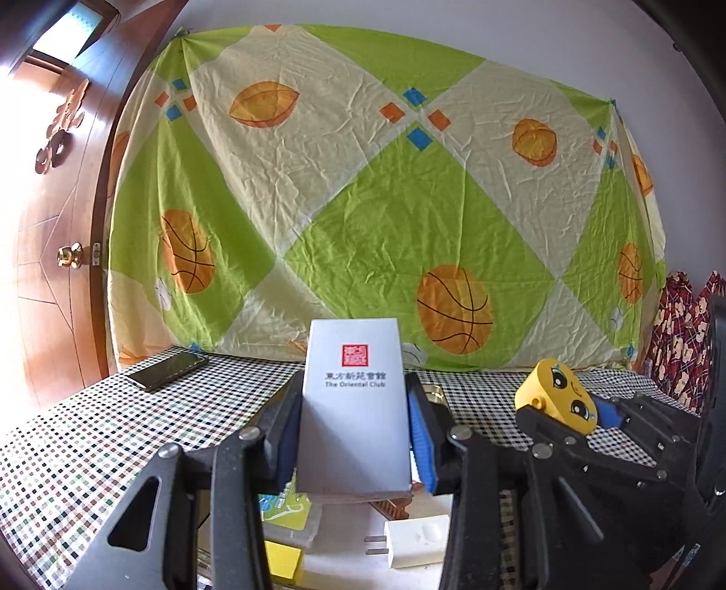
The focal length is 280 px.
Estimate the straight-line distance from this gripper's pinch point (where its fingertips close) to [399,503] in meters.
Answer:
0.139

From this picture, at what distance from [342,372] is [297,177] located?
418 mm

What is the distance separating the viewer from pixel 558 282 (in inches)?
17.98

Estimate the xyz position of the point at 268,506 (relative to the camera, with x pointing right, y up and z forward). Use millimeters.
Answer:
(-60, -135, 150)

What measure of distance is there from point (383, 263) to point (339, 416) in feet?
1.254

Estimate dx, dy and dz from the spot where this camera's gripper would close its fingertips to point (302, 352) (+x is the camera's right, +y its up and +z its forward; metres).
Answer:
(-0.097, -0.044, 0.379)

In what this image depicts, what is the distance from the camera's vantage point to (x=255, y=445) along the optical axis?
2.80 inches

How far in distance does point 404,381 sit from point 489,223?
444 mm

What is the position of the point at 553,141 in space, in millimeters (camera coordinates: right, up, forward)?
(441, 376, 410)

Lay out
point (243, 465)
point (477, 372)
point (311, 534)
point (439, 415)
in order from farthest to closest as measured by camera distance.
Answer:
point (477, 372)
point (311, 534)
point (439, 415)
point (243, 465)

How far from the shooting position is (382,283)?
0.461m

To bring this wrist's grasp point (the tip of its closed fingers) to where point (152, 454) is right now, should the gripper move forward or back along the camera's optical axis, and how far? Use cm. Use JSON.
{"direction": "forward", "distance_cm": 7.1}

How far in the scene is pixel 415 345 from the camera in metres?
0.485

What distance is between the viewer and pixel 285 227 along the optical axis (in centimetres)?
44.8

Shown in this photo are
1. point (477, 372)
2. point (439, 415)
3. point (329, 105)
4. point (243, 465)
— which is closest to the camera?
point (243, 465)

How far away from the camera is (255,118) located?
40.4 cm

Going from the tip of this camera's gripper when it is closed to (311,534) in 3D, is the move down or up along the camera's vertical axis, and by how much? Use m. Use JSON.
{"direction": "down", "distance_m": 0.112}

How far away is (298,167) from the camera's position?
1.393ft

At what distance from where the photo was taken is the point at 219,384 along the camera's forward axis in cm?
38.8

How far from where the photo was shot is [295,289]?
48.5 cm

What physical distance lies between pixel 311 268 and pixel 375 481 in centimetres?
41.5

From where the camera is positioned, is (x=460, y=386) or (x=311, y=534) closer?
(x=311, y=534)

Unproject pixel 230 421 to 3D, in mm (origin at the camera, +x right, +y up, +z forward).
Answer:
(-153, -137, 299)

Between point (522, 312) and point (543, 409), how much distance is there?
0.399 meters

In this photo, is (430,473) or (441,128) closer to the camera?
(430,473)

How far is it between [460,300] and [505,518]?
0.365 meters
